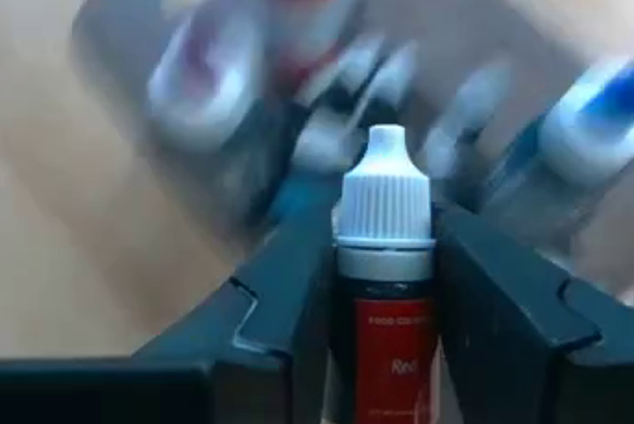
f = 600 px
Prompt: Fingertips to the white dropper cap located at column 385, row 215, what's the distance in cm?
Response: 1.5 cm

